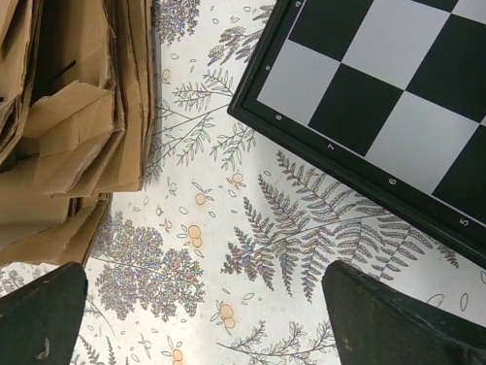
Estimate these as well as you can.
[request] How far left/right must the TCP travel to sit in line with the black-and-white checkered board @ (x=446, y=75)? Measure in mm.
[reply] Right 106 mm.
